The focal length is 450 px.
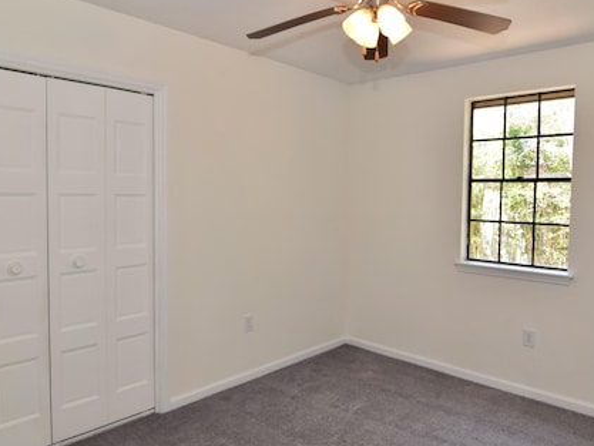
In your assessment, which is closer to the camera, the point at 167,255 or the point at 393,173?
the point at 167,255

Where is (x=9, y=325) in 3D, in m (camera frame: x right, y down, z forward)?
(-1.50, 0.54, 2.49)

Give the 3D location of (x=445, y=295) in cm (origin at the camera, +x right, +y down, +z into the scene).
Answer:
(122, 60, 364)

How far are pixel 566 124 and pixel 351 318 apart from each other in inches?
98.0

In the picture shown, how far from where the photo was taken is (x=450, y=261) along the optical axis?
3.60 meters

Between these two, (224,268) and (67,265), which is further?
(224,268)

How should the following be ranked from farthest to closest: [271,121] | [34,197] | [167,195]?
[271,121], [167,195], [34,197]

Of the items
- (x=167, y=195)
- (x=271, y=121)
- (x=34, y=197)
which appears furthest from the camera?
(x=271, y=121)

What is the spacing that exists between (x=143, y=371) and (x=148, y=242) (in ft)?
2.73

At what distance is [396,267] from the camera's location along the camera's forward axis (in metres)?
3.97

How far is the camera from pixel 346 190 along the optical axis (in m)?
4.30

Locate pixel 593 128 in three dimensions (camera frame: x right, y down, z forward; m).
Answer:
(1.96, -0.62, 2.84)

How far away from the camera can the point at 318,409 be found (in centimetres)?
307

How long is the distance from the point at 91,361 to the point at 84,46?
183cm

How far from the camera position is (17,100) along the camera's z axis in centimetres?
243

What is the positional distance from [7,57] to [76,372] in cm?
175

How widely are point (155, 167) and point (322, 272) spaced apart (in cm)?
183

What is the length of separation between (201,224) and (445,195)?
76.1 inches

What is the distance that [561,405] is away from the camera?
9.92 ft

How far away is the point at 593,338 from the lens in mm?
2898

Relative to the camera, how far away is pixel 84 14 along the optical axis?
2594 millimetres

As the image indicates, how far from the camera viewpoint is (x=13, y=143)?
2.43m
